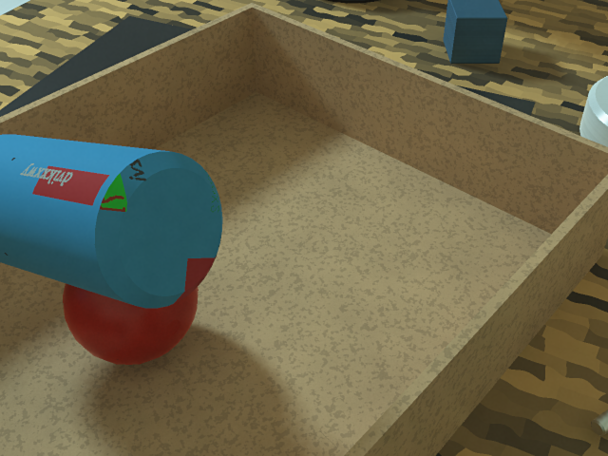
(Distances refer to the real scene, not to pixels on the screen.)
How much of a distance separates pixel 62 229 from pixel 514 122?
27.9 cm

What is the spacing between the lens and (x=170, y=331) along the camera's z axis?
373 millimetres

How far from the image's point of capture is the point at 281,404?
14.93 inches

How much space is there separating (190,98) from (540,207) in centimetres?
25.9

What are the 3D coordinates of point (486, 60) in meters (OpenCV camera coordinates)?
(0.158, -0.145, 0.645)

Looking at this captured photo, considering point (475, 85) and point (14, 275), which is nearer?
point (14, 275)

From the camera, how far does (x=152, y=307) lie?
0.986ft

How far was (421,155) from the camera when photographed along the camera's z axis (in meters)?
0.518

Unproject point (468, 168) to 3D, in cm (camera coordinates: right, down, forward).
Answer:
(10.9, -3.9, 49.4)

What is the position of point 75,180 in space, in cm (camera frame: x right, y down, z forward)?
(-8.8, -1.8, 29.3)

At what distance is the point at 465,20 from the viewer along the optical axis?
62.0cm

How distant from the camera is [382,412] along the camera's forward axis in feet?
1.229

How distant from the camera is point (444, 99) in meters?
0.479

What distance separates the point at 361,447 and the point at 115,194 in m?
0.130

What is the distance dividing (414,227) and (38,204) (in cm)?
25.1

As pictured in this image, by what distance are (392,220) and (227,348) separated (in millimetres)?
144

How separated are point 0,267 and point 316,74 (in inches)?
9.88

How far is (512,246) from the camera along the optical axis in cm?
46.6

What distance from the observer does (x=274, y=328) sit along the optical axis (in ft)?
1.369
